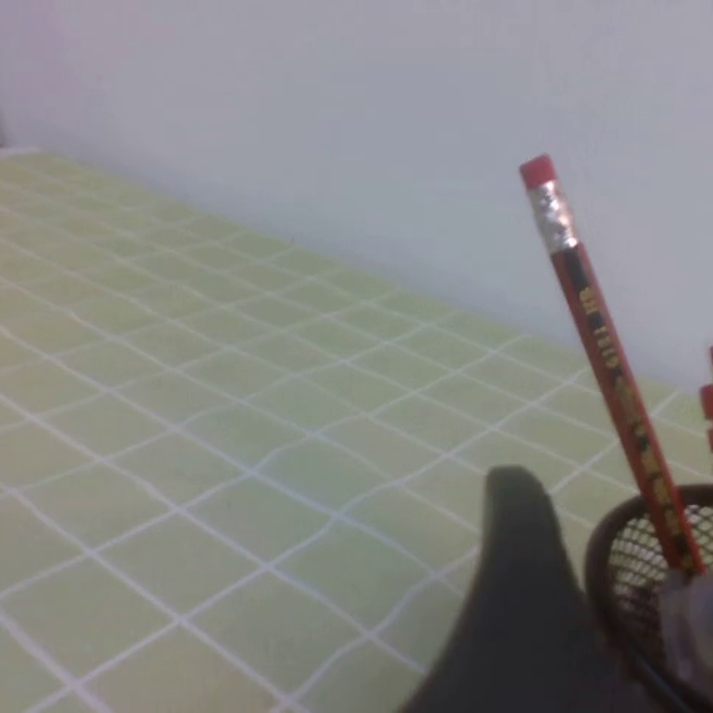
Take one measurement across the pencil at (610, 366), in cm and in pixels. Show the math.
Physical size: about 9.9 cm
Endpoints: (531, 159), (689, 574)
Size in pixels = sqrt((689 - 531)^2 + (574 - 159)^2) = 444 px
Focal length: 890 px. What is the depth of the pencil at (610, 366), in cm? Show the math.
Distance from the camera = focal length * physical size / size in pixels = 890 * 9.9 / 444 = 19.8 cm
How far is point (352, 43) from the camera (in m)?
0.59
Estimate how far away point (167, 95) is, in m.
0.72
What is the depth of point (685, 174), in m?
0.48
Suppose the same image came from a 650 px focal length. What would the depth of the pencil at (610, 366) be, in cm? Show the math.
Distance from the camera = focal length * physical size / size in pixels = 650 * 9.9 / 444 = 14.5 cm
